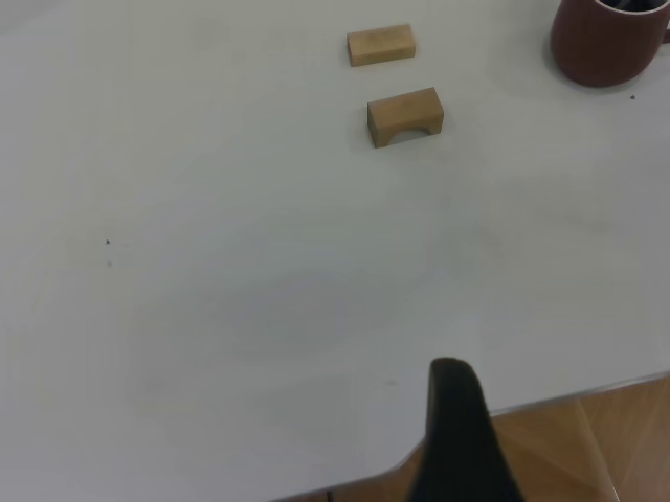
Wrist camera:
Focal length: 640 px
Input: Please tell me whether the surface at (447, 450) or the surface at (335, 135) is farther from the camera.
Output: the surface at (335, 135)
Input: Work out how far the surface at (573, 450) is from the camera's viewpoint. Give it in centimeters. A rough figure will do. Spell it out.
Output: one hundred thirty-four centimetres
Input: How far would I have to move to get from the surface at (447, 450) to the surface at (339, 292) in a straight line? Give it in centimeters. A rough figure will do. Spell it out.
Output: forty-one centimetres
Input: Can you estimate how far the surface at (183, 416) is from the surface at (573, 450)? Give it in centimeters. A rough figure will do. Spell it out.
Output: one hundred nine centimetres
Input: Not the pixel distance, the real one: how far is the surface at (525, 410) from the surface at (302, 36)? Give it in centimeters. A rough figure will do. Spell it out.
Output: forty centimetres
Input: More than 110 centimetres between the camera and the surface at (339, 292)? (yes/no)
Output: no
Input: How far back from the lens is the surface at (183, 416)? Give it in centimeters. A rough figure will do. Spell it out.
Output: forty-seven centimetres
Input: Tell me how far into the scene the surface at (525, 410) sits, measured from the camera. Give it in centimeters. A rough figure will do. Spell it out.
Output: forty-seven centimetres
